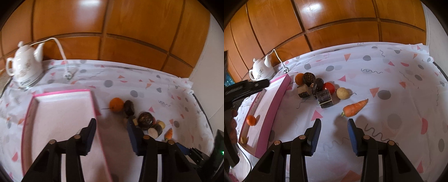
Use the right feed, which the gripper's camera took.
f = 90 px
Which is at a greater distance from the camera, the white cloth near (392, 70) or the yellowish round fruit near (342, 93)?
white cloth
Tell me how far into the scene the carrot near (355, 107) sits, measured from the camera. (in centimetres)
14.9
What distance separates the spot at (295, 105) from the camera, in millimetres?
204
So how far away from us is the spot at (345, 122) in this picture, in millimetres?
148
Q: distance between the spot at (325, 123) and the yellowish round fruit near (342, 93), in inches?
2.7
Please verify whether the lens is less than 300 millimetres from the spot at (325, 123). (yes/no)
yes
